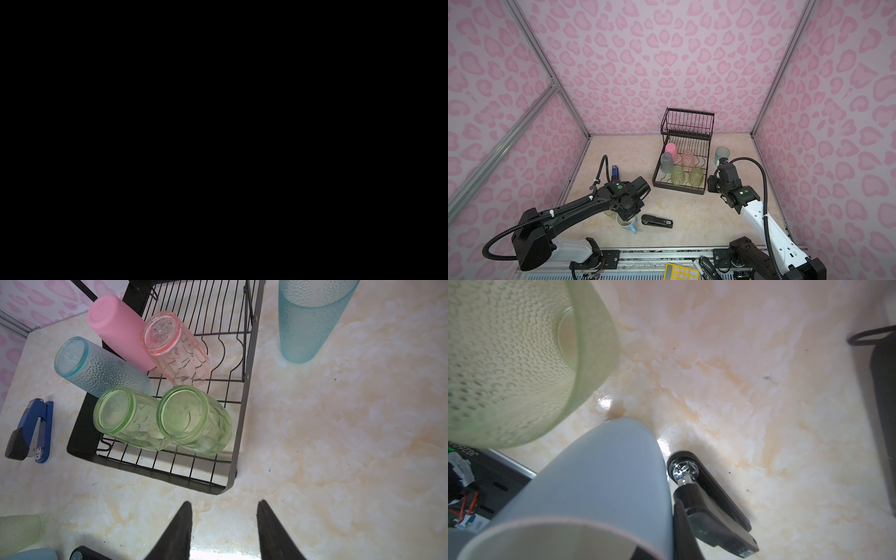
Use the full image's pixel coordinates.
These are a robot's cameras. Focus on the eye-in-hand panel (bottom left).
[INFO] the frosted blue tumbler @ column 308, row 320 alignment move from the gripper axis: 10 centimeters to the right; 10 centimeters up
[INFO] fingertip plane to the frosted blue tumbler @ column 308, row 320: 14 centimeters
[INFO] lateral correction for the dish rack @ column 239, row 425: Right
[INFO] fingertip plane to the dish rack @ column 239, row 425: 12 centimeters
